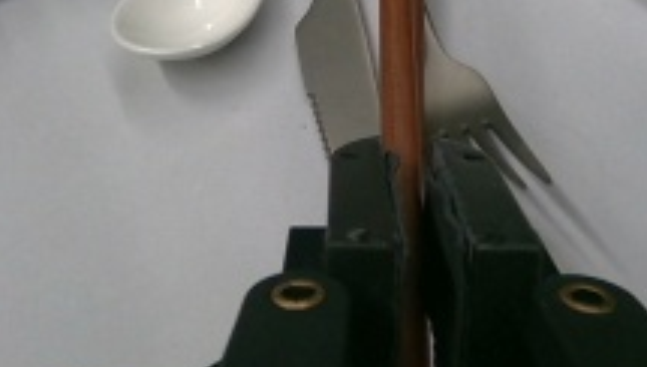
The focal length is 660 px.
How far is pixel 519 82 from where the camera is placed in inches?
6.99

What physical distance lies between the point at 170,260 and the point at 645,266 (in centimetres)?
11.5

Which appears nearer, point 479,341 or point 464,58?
point 479,341

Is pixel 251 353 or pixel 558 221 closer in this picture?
pixel 251 353

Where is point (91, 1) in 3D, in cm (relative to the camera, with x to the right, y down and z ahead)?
(-8.0, -6.3, 22.5)

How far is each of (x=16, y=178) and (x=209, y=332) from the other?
0.079m

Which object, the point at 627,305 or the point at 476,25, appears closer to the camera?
the point at 627,305

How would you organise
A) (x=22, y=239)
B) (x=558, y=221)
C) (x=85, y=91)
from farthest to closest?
(x=85, y=91) > (x=22, y=239) > (x=558, y=221)

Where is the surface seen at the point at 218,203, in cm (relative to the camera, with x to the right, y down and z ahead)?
(-2.8, 0.5, 17.6)

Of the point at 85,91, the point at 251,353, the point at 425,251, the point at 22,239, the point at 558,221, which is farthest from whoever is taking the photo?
the point at 85,91

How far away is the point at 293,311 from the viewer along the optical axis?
66 mm

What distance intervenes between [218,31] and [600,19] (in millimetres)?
110

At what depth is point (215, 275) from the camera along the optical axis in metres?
0.166

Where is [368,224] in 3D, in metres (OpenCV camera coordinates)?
(0.005, 0.005, 0.076)

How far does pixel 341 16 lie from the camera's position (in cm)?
19.6

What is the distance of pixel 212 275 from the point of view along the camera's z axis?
6.53 inches

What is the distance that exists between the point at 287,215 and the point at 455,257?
96 millimetres

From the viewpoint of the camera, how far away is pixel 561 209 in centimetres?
15.8

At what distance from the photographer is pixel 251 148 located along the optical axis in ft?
0.598

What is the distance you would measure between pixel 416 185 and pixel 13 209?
13.7 cm

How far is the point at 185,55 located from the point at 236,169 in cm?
3.4

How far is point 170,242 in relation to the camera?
0.172 m

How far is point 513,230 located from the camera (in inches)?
2.92
